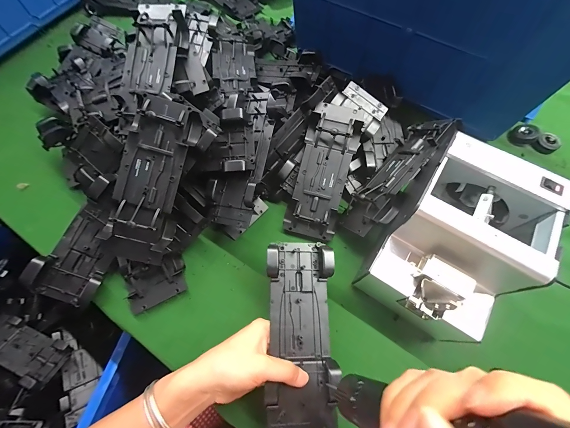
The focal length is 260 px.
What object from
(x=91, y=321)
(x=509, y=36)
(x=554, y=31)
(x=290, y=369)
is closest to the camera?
(x=290, y=369)

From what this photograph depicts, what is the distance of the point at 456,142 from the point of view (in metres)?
0.28

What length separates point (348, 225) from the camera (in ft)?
1.17

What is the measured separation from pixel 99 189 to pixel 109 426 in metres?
0.26

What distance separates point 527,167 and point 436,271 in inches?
5.61

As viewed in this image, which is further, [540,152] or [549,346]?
[540,152]

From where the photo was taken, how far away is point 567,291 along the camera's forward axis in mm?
368

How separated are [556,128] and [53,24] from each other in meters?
1.10

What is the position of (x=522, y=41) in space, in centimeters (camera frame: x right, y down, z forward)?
(29.5, -21.5, 31.8)

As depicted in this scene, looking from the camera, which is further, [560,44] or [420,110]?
[420,110]

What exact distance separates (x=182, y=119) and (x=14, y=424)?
60.9 cm

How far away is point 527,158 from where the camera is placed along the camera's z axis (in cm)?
45.5

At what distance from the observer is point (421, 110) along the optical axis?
445 mm

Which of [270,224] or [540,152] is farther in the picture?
[540,152]

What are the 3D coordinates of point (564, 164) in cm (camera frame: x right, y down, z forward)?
(48.8, -8.7, 44.6)

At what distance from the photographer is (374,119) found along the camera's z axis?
0.39 meters

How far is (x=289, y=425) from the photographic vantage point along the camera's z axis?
25.5 centimetres

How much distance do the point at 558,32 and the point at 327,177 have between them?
0.993 ft

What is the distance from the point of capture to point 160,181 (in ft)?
1.01

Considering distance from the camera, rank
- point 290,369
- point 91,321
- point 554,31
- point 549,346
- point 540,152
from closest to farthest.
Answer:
point 290,369, point 554,31, point 549,346, point 540,152, point 91,321

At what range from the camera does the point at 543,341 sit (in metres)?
0.37

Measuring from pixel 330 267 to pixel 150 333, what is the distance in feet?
0.81

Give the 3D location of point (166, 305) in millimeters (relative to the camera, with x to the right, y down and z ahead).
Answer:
(-157, 121, 337)
